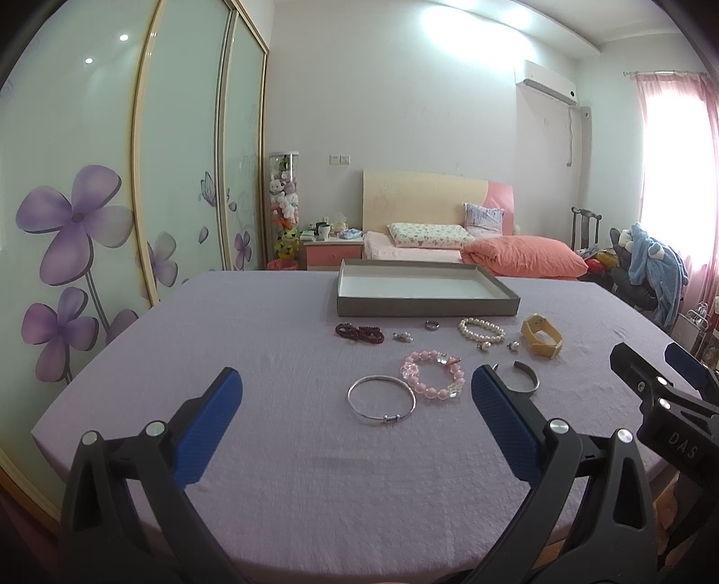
Operator: Depth of the surface at <468, 111> from the viewer?
Robot: 2.04 meters.
Operator: Find the distance between the surface at <466, 166> and the camera.
Robot: Its depth is about 2.25 meters.
Operator: At what distance from the camera does the surface at <268, 102> appear?
Robot: The camera is 1.92 meters from the surface at <268, 102>.
Operator: What depth does the camera see the surface at <318, 129> at?
Robot: About 2.07 meters from the camera.
